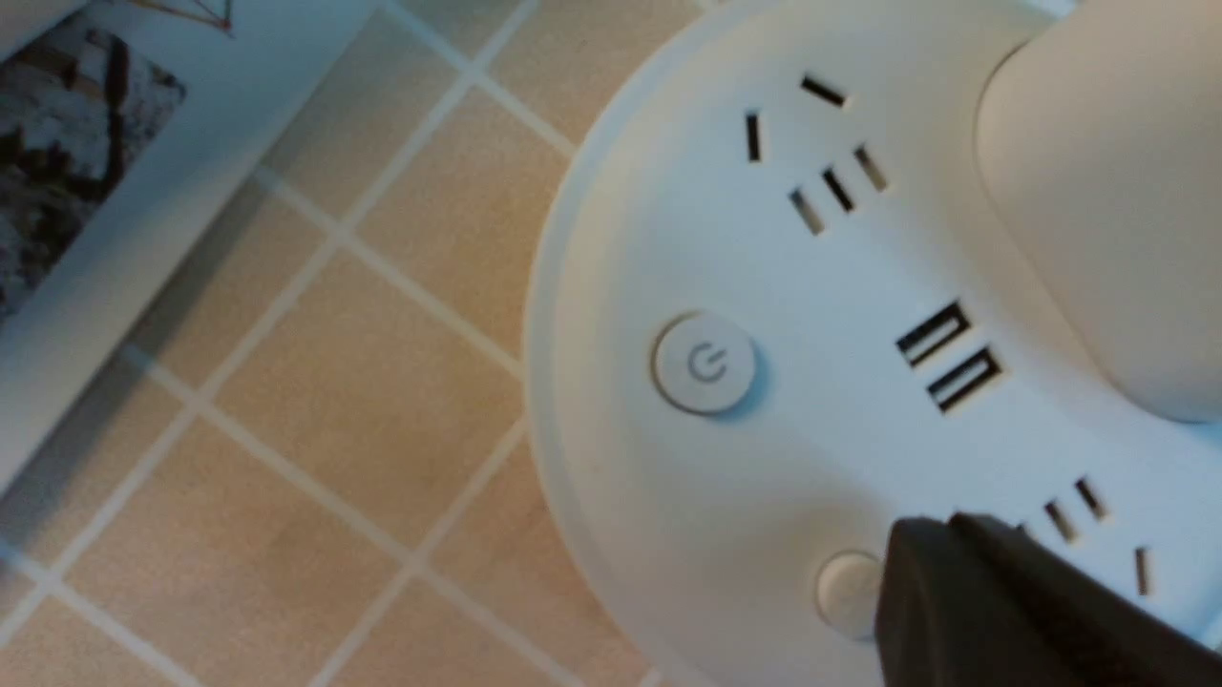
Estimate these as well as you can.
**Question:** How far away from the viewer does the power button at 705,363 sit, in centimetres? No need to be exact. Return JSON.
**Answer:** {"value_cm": 13}

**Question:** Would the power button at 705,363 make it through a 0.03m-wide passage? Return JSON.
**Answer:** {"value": true}

